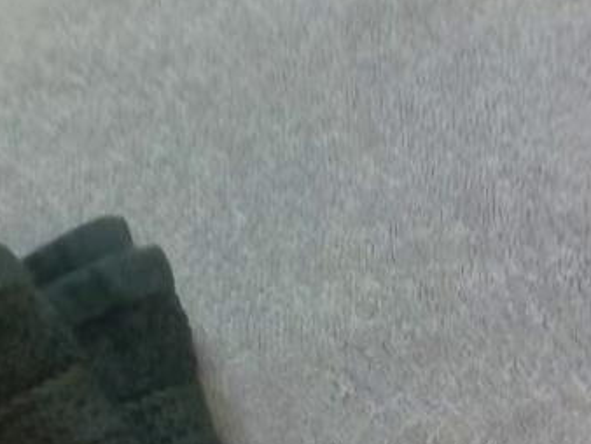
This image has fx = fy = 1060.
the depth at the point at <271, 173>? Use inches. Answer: roughly 15.3 in
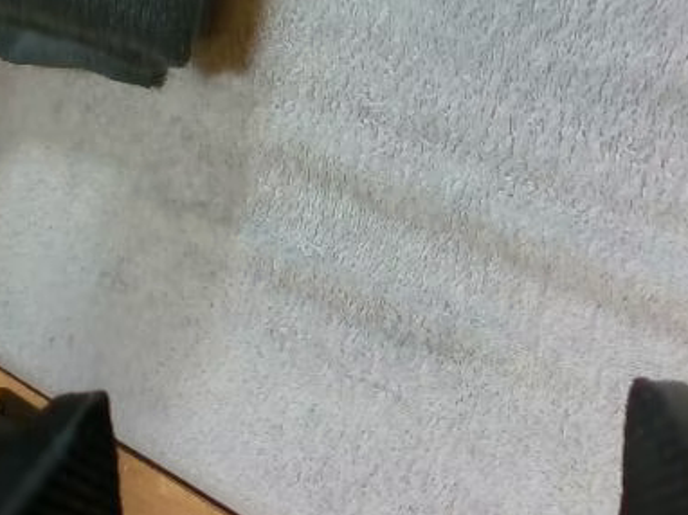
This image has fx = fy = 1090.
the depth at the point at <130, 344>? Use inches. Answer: roughly 21.0 in
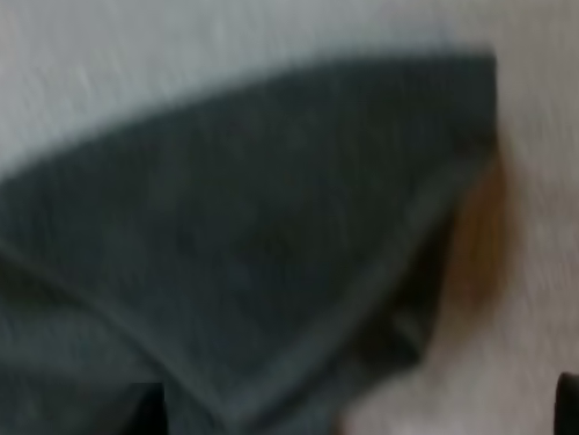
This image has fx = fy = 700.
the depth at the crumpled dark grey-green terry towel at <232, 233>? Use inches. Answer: roughly 10.3 in
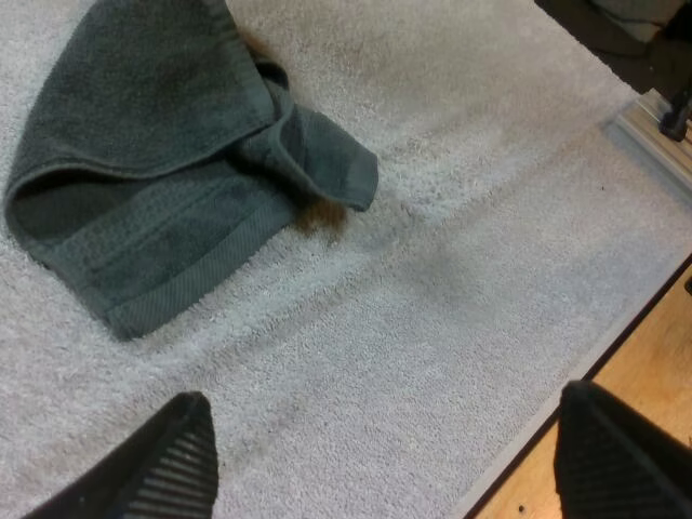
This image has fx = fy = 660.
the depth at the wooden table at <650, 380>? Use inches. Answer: roughly 17.4 in
